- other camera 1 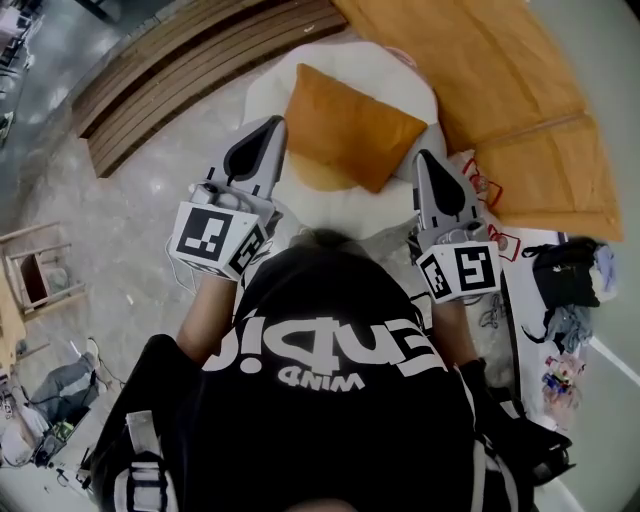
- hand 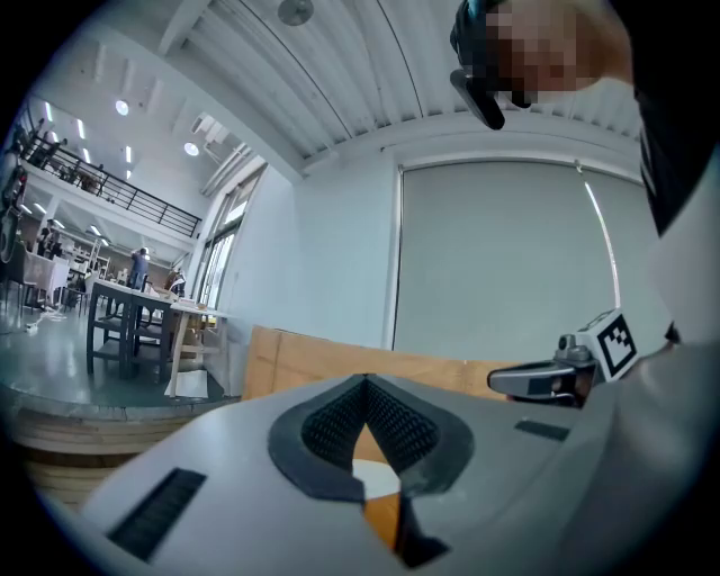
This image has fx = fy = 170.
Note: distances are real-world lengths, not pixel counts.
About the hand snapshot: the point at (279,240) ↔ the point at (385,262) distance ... 47 inches.
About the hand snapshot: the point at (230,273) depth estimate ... 80 inches.
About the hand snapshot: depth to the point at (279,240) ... 64 inches.
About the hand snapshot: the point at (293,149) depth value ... 60 inches.
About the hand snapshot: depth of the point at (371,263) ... 43 inches.
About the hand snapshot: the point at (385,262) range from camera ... 41 inches.
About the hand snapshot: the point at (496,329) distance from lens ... 32 inches.
